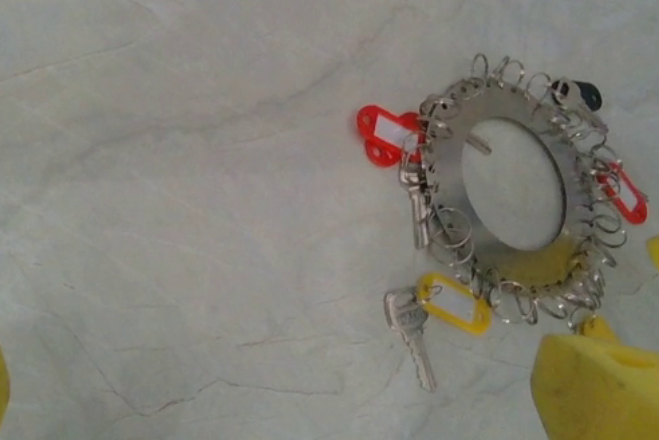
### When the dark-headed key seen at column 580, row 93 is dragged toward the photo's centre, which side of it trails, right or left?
right

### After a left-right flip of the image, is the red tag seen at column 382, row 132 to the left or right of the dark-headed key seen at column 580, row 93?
right

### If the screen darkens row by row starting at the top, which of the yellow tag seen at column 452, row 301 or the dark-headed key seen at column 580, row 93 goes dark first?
the dark-headed key

